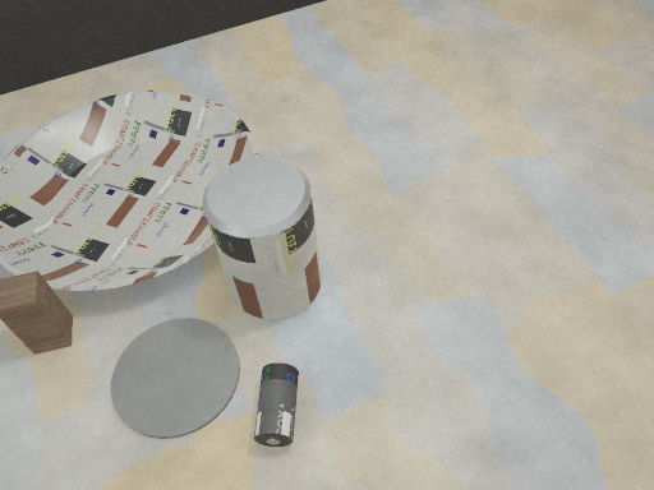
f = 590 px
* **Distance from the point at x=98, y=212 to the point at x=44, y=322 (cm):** 14 cm
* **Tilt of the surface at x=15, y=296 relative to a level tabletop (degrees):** 0 degrees
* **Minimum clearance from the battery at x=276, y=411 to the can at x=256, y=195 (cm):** 5 cm
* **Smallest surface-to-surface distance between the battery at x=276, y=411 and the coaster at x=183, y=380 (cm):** 2 cm
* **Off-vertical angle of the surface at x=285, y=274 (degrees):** 0 degrees
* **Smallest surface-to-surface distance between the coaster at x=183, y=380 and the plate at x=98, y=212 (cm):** 4 cm
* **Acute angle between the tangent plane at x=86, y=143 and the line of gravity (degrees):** 56 degrees
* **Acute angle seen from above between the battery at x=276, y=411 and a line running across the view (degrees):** 87 degrees
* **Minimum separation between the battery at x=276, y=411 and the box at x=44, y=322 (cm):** 16 cm
